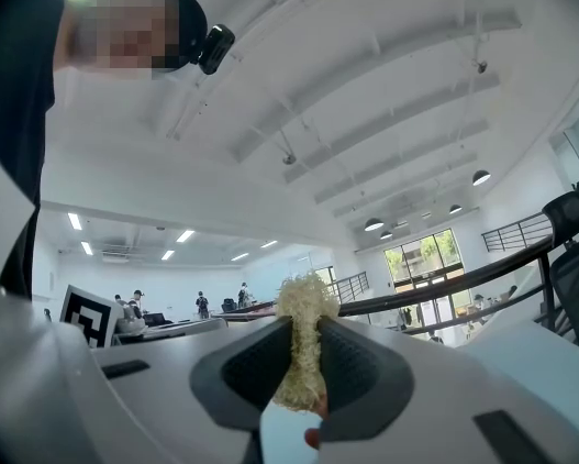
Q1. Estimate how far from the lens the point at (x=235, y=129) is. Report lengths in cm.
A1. 233.9

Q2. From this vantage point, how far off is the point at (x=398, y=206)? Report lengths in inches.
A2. 216.2

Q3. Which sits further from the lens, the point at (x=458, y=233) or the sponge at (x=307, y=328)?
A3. point at (x=458, y=233)

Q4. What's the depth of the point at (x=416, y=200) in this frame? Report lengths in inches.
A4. 203.3

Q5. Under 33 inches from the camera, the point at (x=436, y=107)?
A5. no

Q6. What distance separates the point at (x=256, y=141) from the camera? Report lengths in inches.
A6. 102.0

